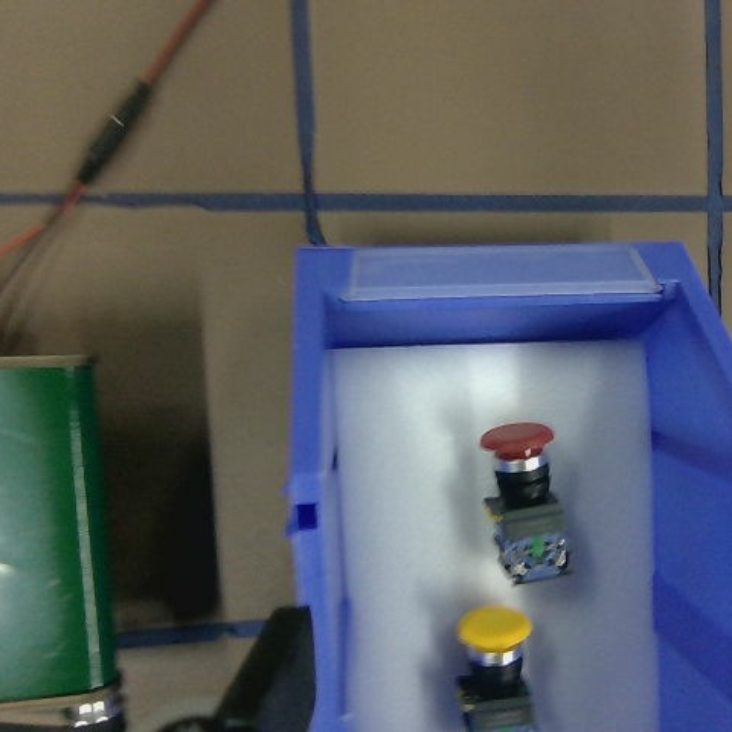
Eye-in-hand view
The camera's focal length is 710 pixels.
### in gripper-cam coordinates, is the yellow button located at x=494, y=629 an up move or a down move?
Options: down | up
down

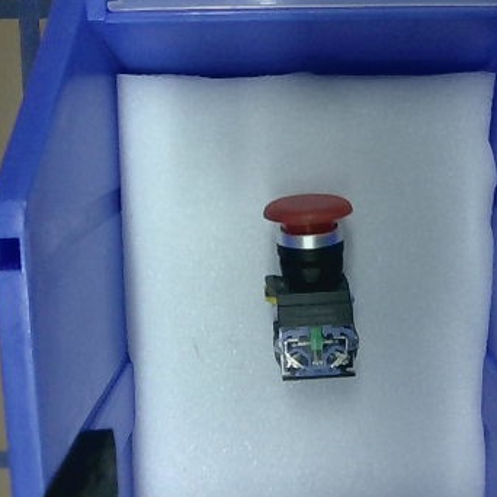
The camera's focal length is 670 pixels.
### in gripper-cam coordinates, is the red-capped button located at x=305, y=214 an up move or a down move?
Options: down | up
up

